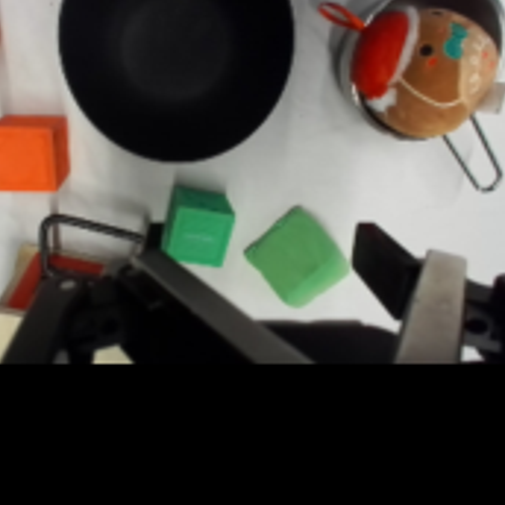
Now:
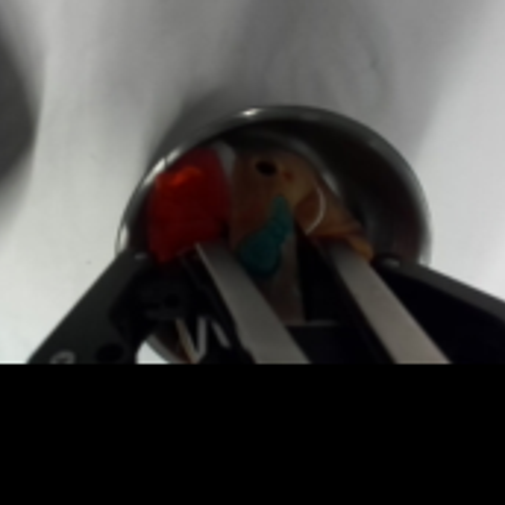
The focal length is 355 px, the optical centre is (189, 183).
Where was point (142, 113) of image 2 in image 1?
[325, 19]
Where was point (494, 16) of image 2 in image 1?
out of view
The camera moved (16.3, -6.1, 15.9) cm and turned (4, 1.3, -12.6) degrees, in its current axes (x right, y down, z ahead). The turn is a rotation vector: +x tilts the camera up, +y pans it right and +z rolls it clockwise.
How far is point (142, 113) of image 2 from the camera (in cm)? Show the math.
Same point in image 1: (325, 19)
Lens distortion: small
Without the rotation = (325, 19) rotated by (-4, -1.3, 12.6) degrees = (341, 80)
Shift in x = 341 - 142 = 199 px
Pixels from centre = 341 - 189 = 152 px
Depth = (focal length * move right - pixels from centre * move ahead) / shift = (355 * 16.3 - 152 * 15.9) / 199 = (5786.5 - 2416.8) / 199 = 3369.7 / 199 = 16.9 cm
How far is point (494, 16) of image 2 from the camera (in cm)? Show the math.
Same point in image 1: out of view, so can't triangulate
Depth ≈ 16.3 cm
